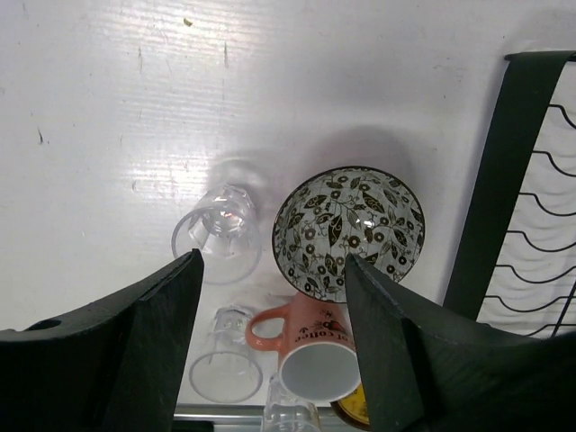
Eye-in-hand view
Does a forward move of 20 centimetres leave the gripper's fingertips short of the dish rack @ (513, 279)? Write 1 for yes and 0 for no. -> 0
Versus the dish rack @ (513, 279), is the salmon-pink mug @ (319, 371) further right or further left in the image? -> Left.
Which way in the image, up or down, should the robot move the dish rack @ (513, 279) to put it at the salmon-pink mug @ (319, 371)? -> Down.
